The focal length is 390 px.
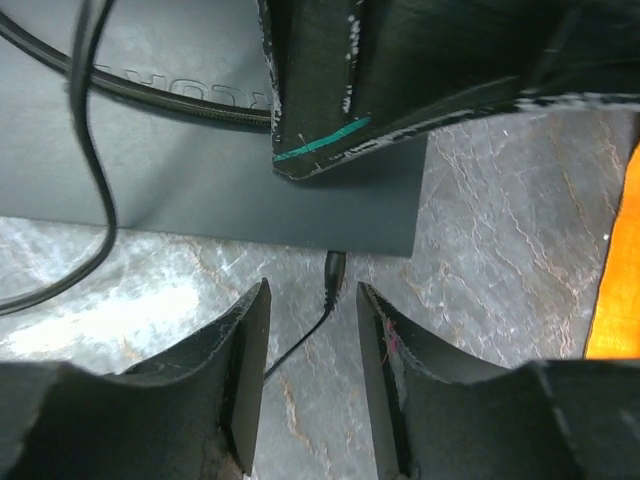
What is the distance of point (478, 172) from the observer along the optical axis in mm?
190

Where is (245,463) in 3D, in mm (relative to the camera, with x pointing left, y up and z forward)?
(18, -54, 94)

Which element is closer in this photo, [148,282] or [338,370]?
[148,282]

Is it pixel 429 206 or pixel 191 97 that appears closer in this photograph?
pixel 191 97

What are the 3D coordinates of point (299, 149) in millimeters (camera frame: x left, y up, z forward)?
(6, 30, 128)

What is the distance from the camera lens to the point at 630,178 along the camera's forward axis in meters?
0.206

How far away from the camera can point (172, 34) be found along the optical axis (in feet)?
0.446

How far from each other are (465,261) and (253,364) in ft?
0.419

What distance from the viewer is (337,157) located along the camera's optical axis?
123 millimetres

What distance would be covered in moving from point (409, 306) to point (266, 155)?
100 mm

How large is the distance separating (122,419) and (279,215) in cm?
11.0

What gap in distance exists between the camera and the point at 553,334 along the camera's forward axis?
207 mm

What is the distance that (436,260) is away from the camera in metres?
0.190

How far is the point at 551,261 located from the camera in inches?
7.99

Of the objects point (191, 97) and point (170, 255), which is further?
point (170, 255)

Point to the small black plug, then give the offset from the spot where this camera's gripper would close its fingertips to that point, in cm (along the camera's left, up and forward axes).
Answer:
(335, 271), offset (-0.9, 0.8, 1.7)

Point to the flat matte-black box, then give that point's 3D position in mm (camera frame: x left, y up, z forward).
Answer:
[201, 191], at (43, 18, 143)

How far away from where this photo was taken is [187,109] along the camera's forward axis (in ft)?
0.452
